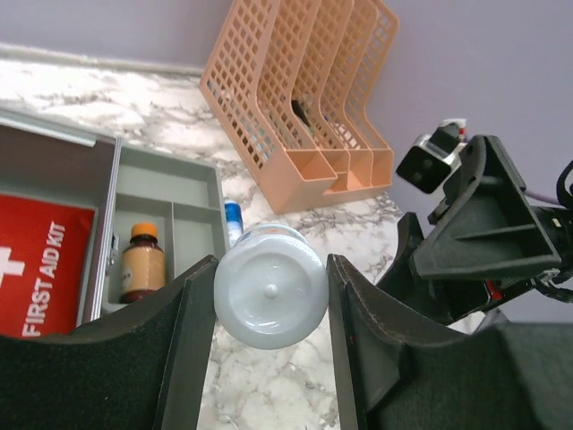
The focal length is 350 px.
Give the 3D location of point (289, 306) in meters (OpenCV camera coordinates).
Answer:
(0.000, 0.033, 0.133)

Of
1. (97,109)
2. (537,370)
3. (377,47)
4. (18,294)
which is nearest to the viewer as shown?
(537,370)

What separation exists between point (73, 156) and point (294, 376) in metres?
0.345

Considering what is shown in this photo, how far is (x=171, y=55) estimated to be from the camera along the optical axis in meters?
0.672

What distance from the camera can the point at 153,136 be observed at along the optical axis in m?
0.542

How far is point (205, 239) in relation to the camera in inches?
18.74

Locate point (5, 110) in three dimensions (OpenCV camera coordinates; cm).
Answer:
(-24.7, -9.5, 30.2)

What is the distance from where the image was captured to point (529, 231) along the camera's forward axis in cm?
20.3

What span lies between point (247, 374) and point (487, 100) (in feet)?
2.174

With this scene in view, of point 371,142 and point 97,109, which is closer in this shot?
point 97,109

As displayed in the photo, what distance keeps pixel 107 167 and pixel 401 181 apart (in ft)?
2.155

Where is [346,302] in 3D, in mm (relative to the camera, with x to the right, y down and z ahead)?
(16, 23, 97)

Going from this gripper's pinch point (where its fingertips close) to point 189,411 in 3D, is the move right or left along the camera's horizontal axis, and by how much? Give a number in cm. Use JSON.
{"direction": "left", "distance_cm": 2.1}

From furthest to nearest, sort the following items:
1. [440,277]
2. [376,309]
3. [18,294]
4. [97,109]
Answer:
1. [97,109]
2. [18,294]
3. [440,277]
4. [376,309]

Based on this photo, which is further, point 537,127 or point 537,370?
point 537,127

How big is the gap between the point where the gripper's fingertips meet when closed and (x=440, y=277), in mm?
99

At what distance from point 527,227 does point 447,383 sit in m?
0.198

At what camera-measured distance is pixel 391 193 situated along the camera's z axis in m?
0.854

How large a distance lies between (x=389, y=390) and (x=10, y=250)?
365mm

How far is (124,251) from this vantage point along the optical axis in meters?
0.373

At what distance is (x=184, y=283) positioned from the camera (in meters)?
0.107

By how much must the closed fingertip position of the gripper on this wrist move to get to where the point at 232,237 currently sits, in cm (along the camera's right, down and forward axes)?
(-6.8, 0.5, 31.0)

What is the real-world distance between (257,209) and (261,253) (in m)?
0.441

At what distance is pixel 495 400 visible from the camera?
3.4 cm

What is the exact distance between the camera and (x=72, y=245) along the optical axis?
34.7 cm

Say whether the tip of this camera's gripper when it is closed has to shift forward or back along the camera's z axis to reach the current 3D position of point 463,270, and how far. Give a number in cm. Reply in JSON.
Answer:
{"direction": "forward", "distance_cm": 4.1}

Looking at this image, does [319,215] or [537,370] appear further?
[319,215]
